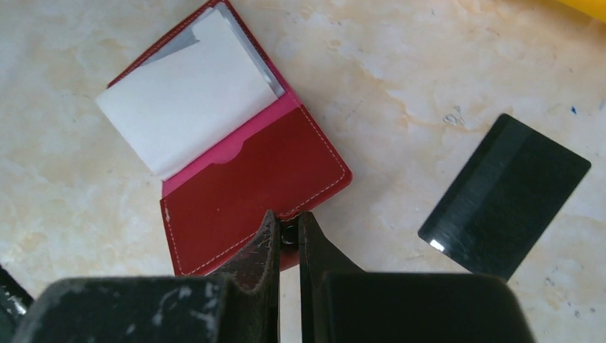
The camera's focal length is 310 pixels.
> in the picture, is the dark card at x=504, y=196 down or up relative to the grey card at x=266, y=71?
down
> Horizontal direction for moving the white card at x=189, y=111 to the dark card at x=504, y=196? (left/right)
right
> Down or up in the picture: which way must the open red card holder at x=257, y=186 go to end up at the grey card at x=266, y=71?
up
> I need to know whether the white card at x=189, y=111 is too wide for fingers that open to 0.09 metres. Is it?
no
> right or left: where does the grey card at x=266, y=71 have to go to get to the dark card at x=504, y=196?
right
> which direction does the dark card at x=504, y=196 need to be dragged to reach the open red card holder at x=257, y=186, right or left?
left
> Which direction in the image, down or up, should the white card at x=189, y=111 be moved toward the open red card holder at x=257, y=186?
down
